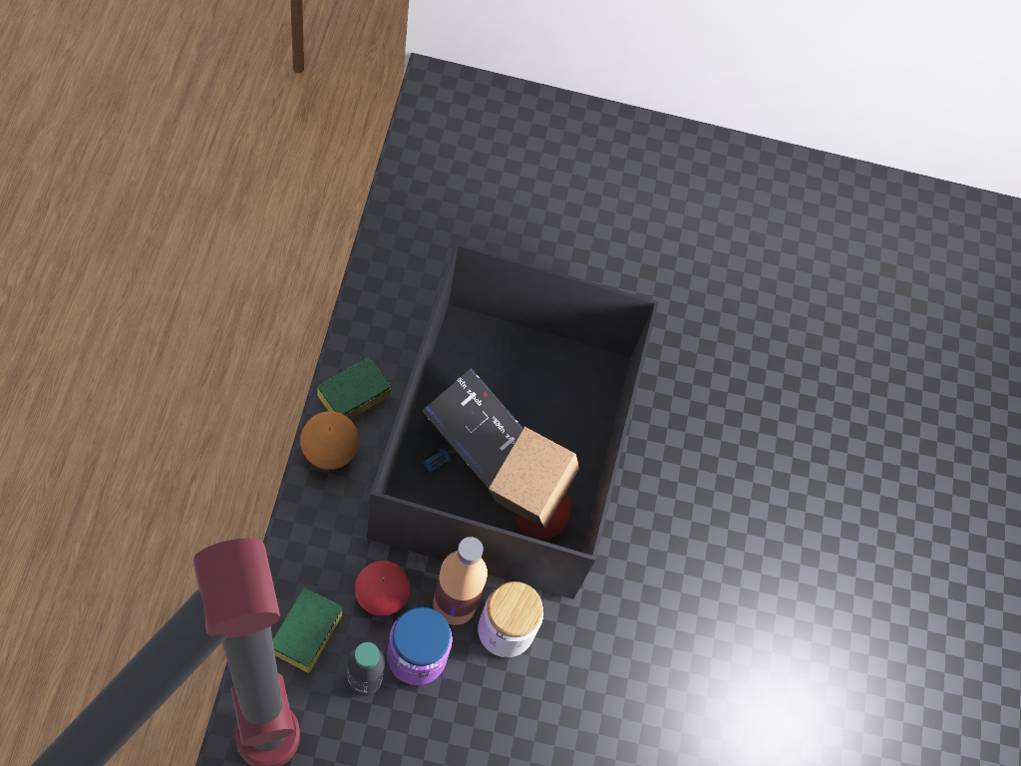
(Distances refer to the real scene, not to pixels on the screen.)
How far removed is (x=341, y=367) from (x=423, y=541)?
31.5 cm

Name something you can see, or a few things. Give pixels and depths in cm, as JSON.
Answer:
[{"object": "sponge", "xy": [355, 389], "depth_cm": 188.8}, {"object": "screwdriver", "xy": [437, 460], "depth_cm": 186.2}]

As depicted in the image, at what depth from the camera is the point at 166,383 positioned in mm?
2891

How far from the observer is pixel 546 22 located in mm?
2088

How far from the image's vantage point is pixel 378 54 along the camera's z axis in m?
3.366

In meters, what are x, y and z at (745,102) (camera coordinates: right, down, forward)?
(0.387, -0.462, 2.161)

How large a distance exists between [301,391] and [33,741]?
90.2 centimetres

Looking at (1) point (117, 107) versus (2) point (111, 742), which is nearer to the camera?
(2) point (111, 742)

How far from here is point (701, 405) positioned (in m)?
1.984

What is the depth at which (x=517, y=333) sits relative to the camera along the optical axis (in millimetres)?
1997

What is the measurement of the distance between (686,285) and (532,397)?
12.82 inches

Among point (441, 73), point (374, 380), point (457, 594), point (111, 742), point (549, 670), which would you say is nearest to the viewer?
point (111, 742)

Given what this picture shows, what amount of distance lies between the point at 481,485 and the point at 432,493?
7.1 cm

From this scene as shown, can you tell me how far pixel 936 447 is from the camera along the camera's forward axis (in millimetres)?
2002

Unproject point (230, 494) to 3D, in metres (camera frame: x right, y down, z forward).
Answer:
(-0.596, 0.237, 2.797)

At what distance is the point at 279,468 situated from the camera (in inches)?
111.66

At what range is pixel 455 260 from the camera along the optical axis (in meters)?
1.882
